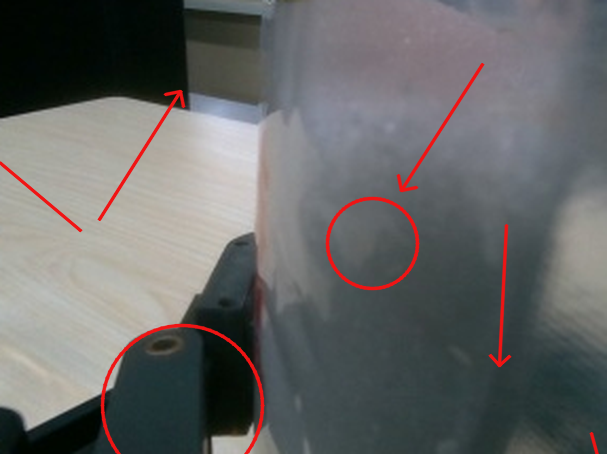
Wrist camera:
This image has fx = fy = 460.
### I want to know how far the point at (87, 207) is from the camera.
38.7 cm

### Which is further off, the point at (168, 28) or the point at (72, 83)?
the point at (168, 28)

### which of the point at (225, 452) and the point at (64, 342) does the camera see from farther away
the point at (64, 342)

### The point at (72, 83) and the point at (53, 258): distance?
91.2 cm

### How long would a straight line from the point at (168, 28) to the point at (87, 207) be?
106.4 cm

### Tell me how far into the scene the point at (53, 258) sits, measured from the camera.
31.6 cm

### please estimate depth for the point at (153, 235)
35.2 cm

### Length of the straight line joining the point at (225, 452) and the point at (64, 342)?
11.2 cm

